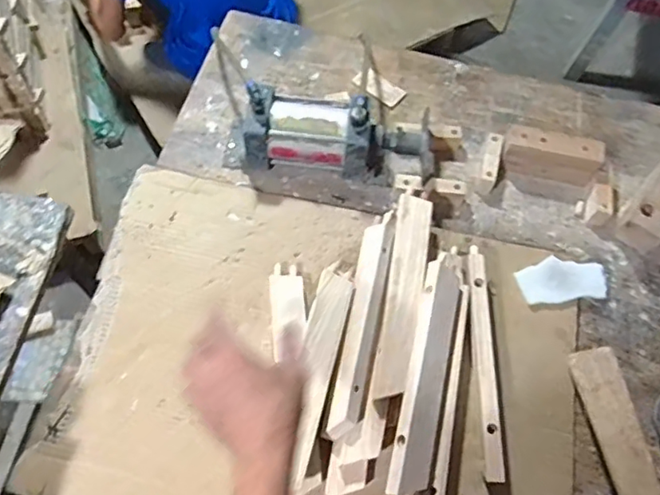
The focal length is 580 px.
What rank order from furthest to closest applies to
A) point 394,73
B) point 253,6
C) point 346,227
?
point 253,6 > point 394,73 > point 346,227

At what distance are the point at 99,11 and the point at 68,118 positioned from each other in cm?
33.3

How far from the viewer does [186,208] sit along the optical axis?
0.871 metres

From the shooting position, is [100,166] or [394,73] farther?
[100,166]

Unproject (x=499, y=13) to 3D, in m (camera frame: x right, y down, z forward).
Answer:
(0.672, -0.932, 2.310)

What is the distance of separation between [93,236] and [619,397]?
51.22 inches

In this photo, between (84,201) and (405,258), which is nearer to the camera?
(405,258)

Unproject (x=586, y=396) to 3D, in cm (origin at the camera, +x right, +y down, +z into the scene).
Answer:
(32.4, 18.8, 73.7)

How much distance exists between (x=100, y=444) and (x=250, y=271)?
0.968ft

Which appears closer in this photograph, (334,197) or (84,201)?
(334,197)

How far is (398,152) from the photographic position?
0.899 meters

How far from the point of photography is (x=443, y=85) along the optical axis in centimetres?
103.1

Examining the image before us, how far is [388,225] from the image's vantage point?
806 millimetres

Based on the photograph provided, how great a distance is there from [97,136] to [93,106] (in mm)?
157

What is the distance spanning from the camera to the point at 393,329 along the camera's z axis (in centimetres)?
73.2

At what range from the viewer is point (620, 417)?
0.706m

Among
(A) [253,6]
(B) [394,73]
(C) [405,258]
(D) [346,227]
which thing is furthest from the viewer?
(A) [253,6]

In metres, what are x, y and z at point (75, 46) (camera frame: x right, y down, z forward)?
(-0.864, -0.681, 1.925)

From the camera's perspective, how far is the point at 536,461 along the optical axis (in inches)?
28.28

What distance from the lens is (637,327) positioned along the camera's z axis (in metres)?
0.816

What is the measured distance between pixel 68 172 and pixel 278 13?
75.2 cm

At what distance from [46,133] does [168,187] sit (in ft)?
3.441

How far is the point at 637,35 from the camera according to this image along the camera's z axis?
1945 mm
